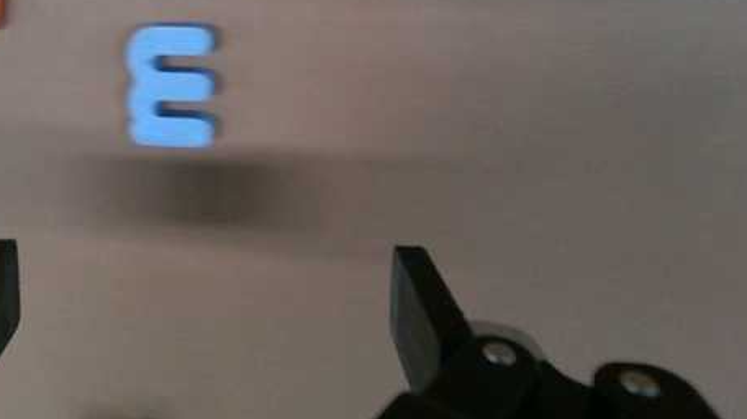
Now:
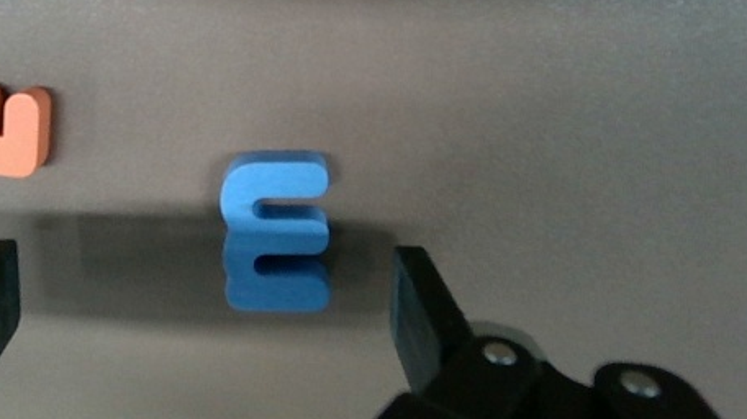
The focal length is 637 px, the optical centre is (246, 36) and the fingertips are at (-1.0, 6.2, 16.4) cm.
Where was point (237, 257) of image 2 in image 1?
[138, 101]
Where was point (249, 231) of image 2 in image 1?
[148, 81]
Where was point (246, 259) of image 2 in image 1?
[145, 103]
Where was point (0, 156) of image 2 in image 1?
out of view
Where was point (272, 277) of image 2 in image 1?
[165, 118]
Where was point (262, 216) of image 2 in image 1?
[159, 70]
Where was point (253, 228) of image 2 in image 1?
[150, 78]
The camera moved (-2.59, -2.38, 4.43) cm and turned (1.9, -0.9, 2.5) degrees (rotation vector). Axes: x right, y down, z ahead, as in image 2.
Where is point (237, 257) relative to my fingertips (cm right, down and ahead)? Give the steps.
Same point in image 1: (138, 101)
Lens distortion: small
With the camera's turn undone = (138, 101) rotated by (-1.9, 0.9, -2.5) degrees = (151, 127)
Shift in y = 127 − 257 = -130 px
Pixels from centre = 127 − 36 = 91 px
Depth = (focal length × move down − pixels from centre × move ahead) ÷ shift = (637 × (-2.38) − 91 × 4.43) ÷ (-130) = (-1516.06 − 403.13) ÷ (-130) = -1919.19 ÷ (-130) = 14.8 cm
Right of the camera = (x − centre x) × depth ÷ focal length = (237 − 246) × 14.8 ÷ 637 = -0.2 cm
Down from the camera = (y − centre y) × depth ÷ focal length = (257 − 36) × 14.8 ÷ 637 = 5.1 cm
From the fingertips = (right, down, depth) − fingertips = (-0.2, 5.1, 14.8) − (-1.0, 6.2, 16.4) = (0.8, -1.1, -1.6) cm
Is that point where the fingertips would close? maybe
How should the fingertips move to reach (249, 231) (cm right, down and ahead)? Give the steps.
Same point in image 1: (148, 81)
Lens distortion: small
With the camera's turn undone = (148, 81) rotated by (-1.9, 0.9, -2.5) degrees = (160, 106)
Shift in y = 106 − 231 = -125 px
Pixels from centre = 106 − 36 = 70 px
Depth = (focal length × move down − pixels from centre × move ahead) ÷ shift = (637 × (-2.38) − 70 × 4.43) ÷ (-125) = (-1516.06 − 310.1) ÷ (-125) = -1826.16 ÷ (-125) = 14.6 cm
Right of the camera = (x − centre x) × depth ÷ focal length = (249 − 246) × 14.6 ÷ 637 = 0.1 cm
Down from the camera = (y − centre y) × depth ÷ focal length = (231 − 36) × 14.6 ÷ 637 = 4.5 cm
From the fingertips = (right, down, depth) − fingertips = (0.1, 4.5, 14.6) − (-1.0, 6.2, 16.4) = (1.1, -1.7, -1.8) cm
Is that point where the fingertips would close? no
